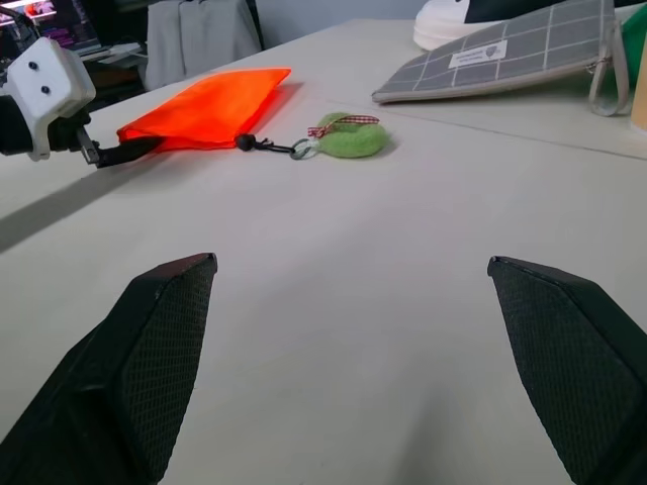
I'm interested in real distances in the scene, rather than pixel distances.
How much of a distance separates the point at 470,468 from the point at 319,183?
0.22 m

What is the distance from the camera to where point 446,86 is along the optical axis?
0.39m

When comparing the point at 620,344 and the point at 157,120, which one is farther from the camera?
the point at 157,120

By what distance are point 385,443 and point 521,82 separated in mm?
334

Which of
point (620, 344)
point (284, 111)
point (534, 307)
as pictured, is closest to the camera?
point (620, 344)

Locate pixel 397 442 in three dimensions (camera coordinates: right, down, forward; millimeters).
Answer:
(28, 73, 145)

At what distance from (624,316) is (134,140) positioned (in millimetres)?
419

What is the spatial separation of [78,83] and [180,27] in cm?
118.0

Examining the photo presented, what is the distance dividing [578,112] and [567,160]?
0.08 metres

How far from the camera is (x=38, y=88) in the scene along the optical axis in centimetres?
29.2

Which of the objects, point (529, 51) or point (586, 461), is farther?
point (529, 51)

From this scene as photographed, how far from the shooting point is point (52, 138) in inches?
12.76

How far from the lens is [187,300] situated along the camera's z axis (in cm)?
8.1

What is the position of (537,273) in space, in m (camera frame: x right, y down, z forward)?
(0.044, 0.006, 0.081)

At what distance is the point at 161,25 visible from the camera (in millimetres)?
1305

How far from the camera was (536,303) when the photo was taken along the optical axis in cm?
8.0

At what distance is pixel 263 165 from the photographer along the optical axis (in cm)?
35.2

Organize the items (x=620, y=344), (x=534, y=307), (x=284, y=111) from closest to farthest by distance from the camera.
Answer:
(x=620, y=344), (x=534, y=307), (x=284, y=111)

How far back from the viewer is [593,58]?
31.5cm

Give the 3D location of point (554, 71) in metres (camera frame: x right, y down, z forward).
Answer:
(0.196, -0.143, 0.334)

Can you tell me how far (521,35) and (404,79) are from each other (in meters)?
0.11

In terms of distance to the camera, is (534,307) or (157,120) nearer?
(534,307)

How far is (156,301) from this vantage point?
0.222 feet
